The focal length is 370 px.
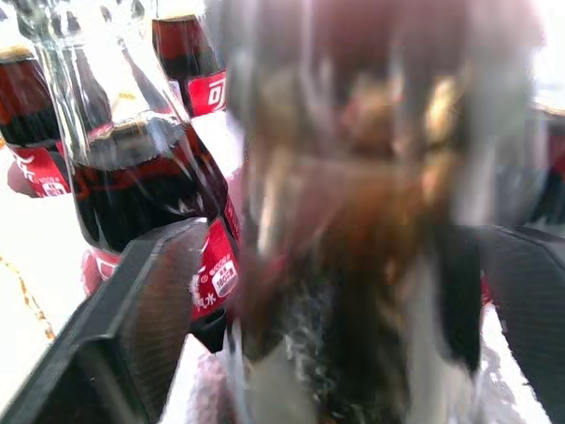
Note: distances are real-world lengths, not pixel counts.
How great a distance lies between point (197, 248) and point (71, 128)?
61mm

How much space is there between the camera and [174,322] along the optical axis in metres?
0.082

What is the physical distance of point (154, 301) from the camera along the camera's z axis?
0.231 ft

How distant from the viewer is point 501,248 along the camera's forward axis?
81 millimetres

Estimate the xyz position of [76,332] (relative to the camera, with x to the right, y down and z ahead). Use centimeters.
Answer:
(-3.2, 1.9, 5.8)

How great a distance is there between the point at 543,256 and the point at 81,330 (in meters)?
0.084

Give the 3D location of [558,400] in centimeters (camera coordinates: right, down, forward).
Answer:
(5.1, 3.5, 6.8)

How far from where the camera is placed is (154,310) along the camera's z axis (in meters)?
0.070

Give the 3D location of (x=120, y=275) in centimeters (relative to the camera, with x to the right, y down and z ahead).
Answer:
(-2.9, 1.2, 6.7)

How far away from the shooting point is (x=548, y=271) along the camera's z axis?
70 mm

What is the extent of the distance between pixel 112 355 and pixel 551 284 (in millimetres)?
79

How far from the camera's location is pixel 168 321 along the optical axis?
0.257 ft

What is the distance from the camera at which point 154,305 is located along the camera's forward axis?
0.070m

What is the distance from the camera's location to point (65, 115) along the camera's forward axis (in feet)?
0.379

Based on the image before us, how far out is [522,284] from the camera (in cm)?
7.6
